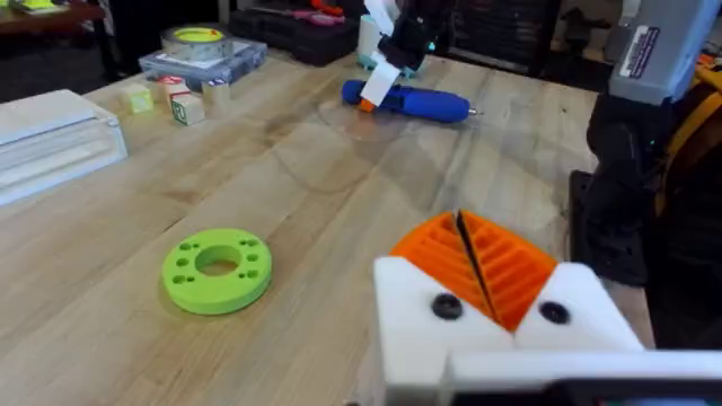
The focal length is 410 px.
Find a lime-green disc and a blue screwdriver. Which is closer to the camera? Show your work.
Lime-green disc: at (204, 293), depth ≈ 32.4 cm
Blue screwdriver: at (440, 106), depth ≈ 63.4 cm
Compare the depths: 32.4 < 63.4
Answer: lime-green disc
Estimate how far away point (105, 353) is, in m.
0.297
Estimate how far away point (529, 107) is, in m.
0.754
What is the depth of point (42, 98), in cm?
48.5
